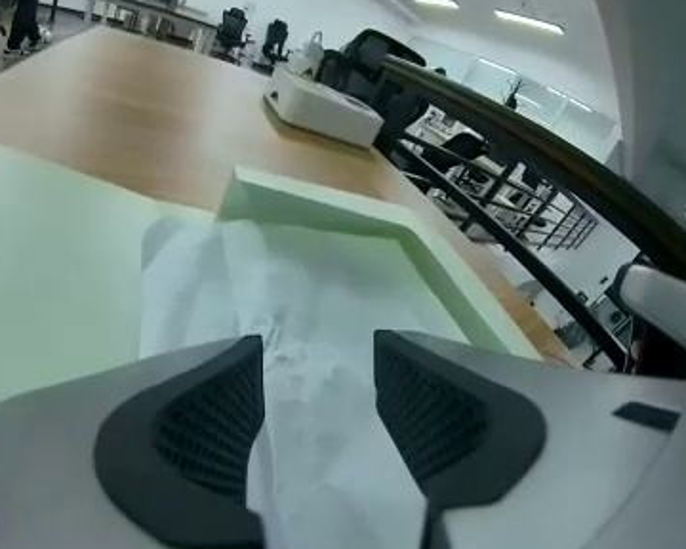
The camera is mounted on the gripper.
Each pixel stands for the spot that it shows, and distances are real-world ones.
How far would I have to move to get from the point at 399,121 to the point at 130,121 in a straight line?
approximately 0.744 m
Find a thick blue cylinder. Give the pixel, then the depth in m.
no thick blue cylinder in this image
